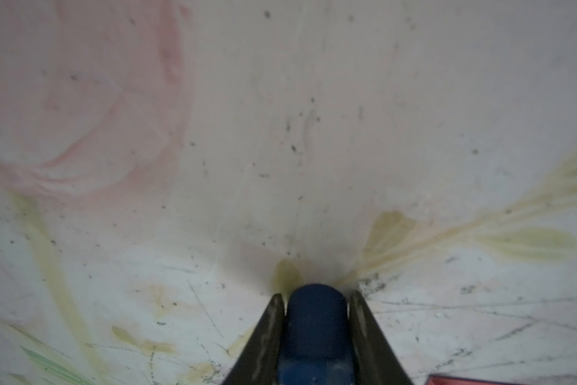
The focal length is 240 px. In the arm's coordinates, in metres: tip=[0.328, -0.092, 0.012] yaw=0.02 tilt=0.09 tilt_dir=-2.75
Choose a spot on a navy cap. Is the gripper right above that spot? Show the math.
Navy cap: pixel (316, 326)
Spot straight below the gripper: (316, 307)
Error right in the image ≈ 0.001 m
Error up in the image ≈ 0.010 m, ignoring height (the point only appears below the landing spot because of the viewpoint)
Image right, in the arm's axes = (cos(yaw), sin(yaw)) = (cos(0.02), sin(0.02)) = (1.000, 0.020)
Image up, in the arm's axes = (-sin(yaw), cos(yaw)) = (-0.020, 1.000)
Move = error right × image right + error up × image up = 0.001 × (1.000, 0.020) + 0.010 × (-0.020, 1.000) = (0.001, 0.010) m
Goal = tip + move = (0.328, -0.092) + (0.001, 0.010) = (0.329, -0.082) m
Distance to move = √(0.001² + 0.010²) = 0.010 m
Lined up (within 0.02 m)? 0.010 < 0.02, so yes
